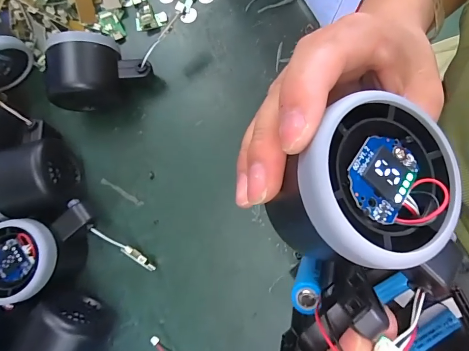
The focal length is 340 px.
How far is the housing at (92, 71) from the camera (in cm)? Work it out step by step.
Endpoints: (44, 71), (152, 71)
Physical span: about 9.5 cm
Apparent span = 152 - 44 = 108 px
Depth = focal length * physical span / apparent span = 340 * 9.5 / 108 = 29.9 cm
